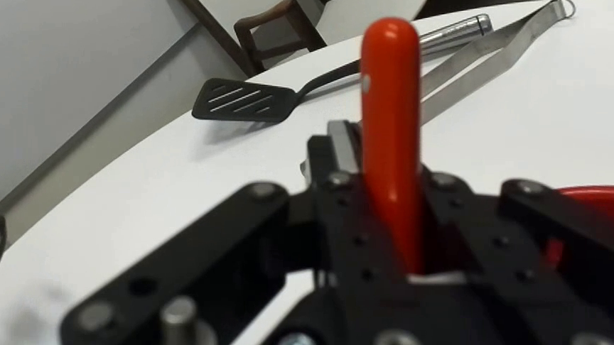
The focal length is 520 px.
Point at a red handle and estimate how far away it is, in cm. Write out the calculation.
Location: (389, 62)
Edges: (362, 146), (419, 145)
Size in the image = √((419 − 362)² + (146 − 145)²) = 57 px
Physical size ≈ 1.3 cm
Distance from the camera = focal length × physical size / size in the image = 520 × 1.3 / 57 = 11.9 cm
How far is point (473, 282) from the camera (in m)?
0.095
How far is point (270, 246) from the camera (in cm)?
11.4
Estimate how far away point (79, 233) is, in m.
0.585
